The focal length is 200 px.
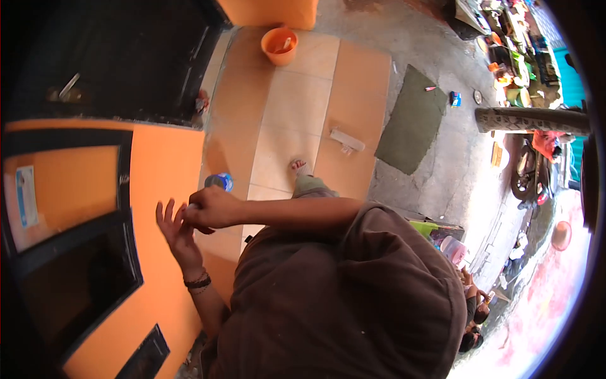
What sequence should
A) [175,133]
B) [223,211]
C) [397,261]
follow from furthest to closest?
[175,133] → [223,211] → [397,261]

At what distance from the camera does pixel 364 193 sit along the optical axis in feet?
4.235

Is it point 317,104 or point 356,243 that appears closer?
point 356,243

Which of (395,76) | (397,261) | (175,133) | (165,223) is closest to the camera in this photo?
(397,261)

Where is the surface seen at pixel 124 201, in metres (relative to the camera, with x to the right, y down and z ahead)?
(-0.730, 0.075, 0.566)

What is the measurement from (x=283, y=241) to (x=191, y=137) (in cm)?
102.1

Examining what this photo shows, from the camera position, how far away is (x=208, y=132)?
4.094 ft

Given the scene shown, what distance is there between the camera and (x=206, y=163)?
126.4 cm

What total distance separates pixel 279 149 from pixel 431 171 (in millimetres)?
1165

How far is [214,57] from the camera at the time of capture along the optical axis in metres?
1.117

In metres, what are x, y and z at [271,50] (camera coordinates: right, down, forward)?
(-0.174, -0.852, 1.029)

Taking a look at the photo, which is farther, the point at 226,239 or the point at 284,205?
the point at 226,239

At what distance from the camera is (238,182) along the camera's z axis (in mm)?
1287

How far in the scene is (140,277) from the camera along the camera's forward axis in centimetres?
68.8

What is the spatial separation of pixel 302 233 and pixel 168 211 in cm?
28.6

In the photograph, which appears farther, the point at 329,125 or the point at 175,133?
the point at 329,125

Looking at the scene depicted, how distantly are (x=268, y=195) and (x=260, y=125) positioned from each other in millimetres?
466

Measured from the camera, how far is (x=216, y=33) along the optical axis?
1014 mm

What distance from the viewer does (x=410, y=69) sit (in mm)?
1140

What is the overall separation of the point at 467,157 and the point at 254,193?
189.4 cm

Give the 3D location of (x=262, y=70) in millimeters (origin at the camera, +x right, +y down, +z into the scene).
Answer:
(-253, -797, 1199)

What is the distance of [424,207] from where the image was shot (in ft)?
4.291

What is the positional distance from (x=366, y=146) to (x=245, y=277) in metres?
1.130
